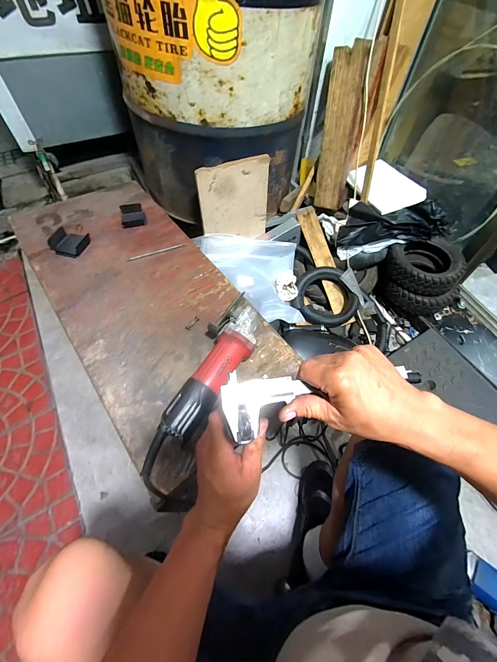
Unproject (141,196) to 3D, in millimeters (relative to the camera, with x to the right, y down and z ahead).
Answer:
(-310, -402, 869)

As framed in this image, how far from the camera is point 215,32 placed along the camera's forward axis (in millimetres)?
592

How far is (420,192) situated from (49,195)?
1484mm

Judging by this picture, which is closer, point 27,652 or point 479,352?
point 27,652

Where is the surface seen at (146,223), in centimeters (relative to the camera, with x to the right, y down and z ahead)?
(-27.0, -29.6, 79.7)

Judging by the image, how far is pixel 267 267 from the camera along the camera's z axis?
3.492 feet

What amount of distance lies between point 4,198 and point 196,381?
1.484 metres

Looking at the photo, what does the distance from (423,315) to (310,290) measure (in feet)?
1.378

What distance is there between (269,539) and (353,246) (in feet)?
2.964

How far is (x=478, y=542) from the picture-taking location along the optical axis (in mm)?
780

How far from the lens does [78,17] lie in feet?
2.904

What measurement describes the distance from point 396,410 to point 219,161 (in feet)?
2.693

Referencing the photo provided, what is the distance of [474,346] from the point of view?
97.7cm

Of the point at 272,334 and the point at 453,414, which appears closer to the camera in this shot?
the point at 453,414

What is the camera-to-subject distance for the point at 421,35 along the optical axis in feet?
2.919

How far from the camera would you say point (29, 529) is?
0.785 meters

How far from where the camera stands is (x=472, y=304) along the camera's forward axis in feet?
3.553

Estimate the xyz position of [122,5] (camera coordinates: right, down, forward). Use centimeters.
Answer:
(-27.1, -70.8, 61.0)

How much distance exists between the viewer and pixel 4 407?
3.085 ft

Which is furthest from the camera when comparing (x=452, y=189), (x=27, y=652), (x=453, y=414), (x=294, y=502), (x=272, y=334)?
(x=452, y=189)

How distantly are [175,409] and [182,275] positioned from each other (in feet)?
1.117

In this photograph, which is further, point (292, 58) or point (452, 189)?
point (452, 189)

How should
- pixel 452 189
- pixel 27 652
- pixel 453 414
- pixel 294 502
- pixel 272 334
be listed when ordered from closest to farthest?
pixel 453 414, pixel 27 652, pixel 272 334, pixel 294 502, pixel 452 189
